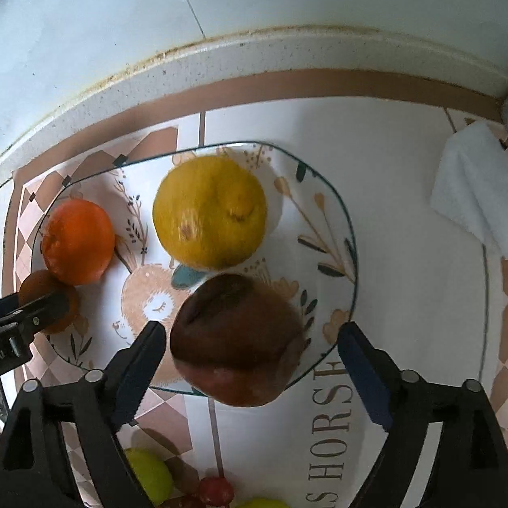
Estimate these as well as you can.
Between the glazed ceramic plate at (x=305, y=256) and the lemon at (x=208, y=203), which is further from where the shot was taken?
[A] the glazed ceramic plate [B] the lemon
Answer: A
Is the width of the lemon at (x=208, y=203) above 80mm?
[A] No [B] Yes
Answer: A
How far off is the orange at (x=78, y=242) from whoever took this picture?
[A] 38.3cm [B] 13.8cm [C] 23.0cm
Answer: B
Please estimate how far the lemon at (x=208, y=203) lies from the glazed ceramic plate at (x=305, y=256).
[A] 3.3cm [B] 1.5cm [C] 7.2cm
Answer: C
